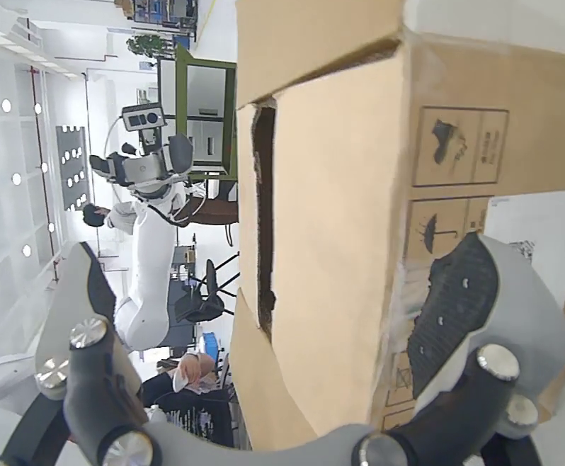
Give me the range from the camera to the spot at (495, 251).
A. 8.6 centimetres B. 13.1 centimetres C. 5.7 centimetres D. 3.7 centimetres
A.
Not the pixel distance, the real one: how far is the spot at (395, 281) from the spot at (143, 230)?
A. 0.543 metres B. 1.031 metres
A.
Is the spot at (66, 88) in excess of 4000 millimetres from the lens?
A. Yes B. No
A.
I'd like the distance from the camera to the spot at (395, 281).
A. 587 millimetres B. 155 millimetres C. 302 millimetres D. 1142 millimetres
B.
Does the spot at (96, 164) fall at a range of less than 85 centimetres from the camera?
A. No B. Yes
B.
